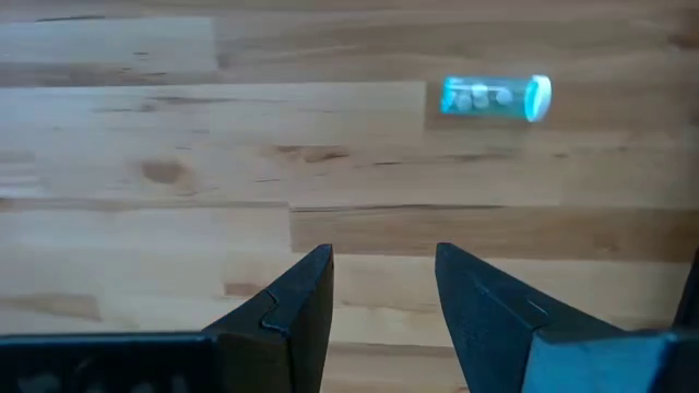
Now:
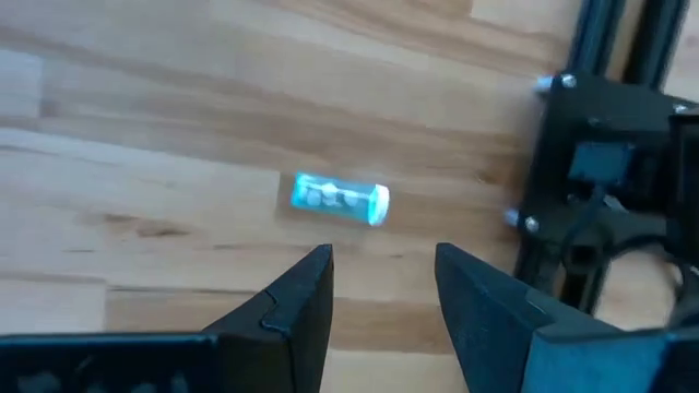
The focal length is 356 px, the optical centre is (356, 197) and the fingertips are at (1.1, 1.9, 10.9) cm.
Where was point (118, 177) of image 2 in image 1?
[284, 112]
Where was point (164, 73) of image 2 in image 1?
[309, 5]
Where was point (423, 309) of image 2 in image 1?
[595, 213]
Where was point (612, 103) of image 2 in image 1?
out of view
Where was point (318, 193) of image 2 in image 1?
[468, 96]
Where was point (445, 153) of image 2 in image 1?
[620, 23]
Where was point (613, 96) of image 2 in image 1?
out of view
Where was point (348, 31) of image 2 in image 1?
out of view
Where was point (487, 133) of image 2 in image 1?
out of view
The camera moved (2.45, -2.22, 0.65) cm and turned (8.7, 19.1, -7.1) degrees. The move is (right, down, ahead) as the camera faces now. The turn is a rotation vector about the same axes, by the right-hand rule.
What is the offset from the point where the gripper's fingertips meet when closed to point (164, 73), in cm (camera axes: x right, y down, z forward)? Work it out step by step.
Match in image 1: (309, 5)
Lens distortion: small
Without the rotation = (309, 5) rotated by (-8.7, -19.1, 7.1) degrees = (209, 45)
Shift in x = 209 - 164 = 45 px
Pixels from centre = 209 - 356 = -147 px
Depth = (focal length * move right - pixels from centre * move ahead) / shift = (356 * 2.45 - (-147) * 0.65) / 45 = (872.2 - (-95.55)) / 45 = 967.75 / 45 = 21.5 cm
Right of the camera = (x - centre x) * depth / focal length = (164 - 356) * 21.5 / 356 = -11.6 cm
Down from the camera = (y - centre y) * depth / focal length = (73 - 197) * 21.5 / 356 = -7.5 cm
From the fingertips = (right, down, depth) - fingertips = (-11.6, -7.5, 21.5) - (1.1, 1.9, 10.9) = (-12.7, -9.4, 10.6) cm
Would closing now pinch that exact spot? no
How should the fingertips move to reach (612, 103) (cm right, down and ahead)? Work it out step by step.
Match in image 1: out of view, so can't triangulate
Depth by eye ~ 25.9 cm
Right of the camera ~ 18.9 cm
Down from the camera ~ -6.9 cm
From the fingertips = (right, down, depth) - fingertips = (18.9, -6.9, 25.9) - (1.1, 1.9, 10.9) = (17.8, -8.8, 15.0) cm
Would closing now pinch that exact spot? no
